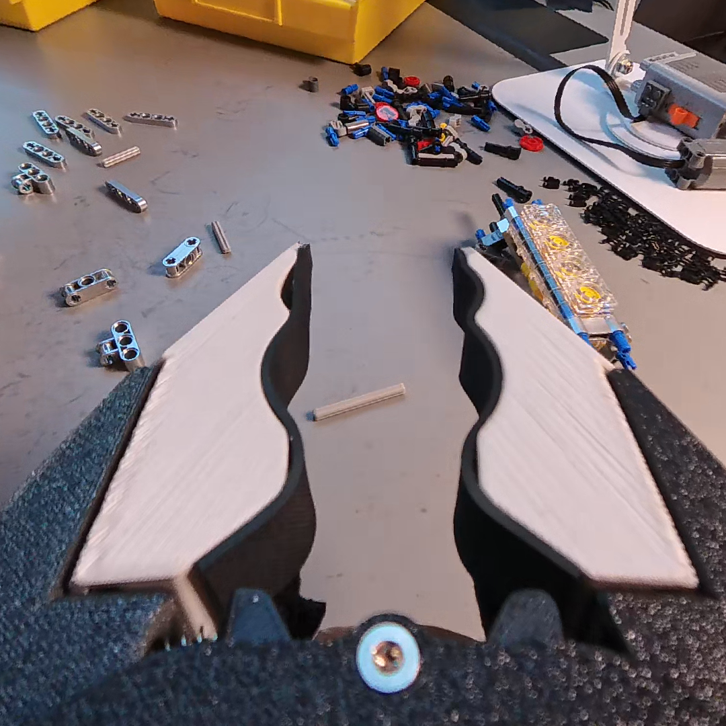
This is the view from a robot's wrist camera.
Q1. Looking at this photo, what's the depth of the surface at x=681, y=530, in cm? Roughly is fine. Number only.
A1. 7

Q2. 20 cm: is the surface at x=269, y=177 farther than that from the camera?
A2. Yep.

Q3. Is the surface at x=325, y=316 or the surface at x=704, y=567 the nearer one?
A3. surface at x=704, y=567

